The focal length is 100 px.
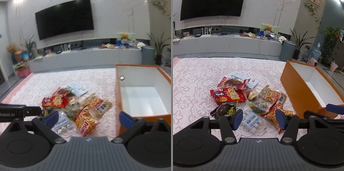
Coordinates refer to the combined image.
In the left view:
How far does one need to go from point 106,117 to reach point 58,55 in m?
1.745

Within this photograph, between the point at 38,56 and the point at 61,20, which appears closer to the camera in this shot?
the point at 61,20

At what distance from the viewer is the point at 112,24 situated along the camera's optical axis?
1549mm

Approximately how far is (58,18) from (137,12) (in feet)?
5.016

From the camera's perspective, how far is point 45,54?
205.8 centimetres

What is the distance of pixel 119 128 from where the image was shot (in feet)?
0.689

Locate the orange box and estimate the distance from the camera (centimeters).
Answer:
[152, 92], 38.5 centimeters

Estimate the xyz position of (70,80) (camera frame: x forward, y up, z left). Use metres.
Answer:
(0.599, 0.033, 0.089)

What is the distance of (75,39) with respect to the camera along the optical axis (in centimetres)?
182.0

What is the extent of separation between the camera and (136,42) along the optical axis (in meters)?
1.570

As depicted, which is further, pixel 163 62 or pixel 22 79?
pixel 22 79

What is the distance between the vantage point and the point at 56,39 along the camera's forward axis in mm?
1860

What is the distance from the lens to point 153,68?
0.363m

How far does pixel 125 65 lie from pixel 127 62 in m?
1.437

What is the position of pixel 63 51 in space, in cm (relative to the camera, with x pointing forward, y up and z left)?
(192.6, 71.6, 46.6)

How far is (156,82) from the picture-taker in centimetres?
37.8

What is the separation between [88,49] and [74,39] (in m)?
0.367

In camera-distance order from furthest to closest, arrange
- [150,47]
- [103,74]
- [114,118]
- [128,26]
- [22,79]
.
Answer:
[22,79] → [128,26] → [150,47] → [103,74] → [114,118]
